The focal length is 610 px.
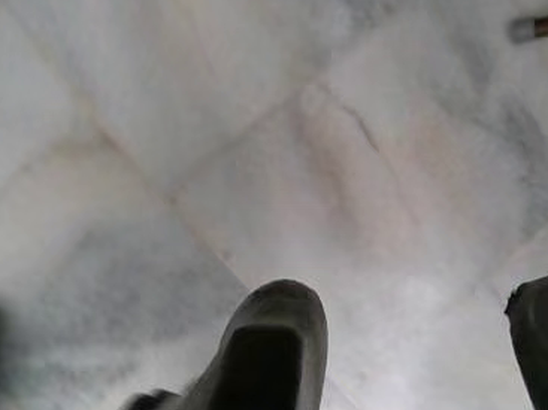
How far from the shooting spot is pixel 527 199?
26.01 inches

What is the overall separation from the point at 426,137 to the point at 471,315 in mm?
205

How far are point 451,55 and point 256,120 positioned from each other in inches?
9.18

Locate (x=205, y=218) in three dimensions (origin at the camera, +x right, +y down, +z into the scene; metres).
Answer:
(-0.073, 0.015, 0.671)

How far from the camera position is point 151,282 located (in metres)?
0.665

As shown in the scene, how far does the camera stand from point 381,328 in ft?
2.129

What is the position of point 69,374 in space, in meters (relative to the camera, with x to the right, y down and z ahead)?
(-0.216, 0.181, 0.653)

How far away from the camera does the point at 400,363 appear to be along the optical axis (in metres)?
0.643

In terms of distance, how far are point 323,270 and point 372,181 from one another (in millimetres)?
114

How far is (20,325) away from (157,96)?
0.943ft

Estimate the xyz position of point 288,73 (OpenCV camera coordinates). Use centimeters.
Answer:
(1.8, -14.6, 68.5)

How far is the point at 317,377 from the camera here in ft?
0.268

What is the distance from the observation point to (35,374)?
65.4cm

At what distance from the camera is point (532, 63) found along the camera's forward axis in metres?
0.678

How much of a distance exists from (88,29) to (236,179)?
0.757ft

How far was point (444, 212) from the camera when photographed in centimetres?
66.3

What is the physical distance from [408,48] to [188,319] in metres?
0.388

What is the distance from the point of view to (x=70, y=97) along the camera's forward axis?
27.15 inches
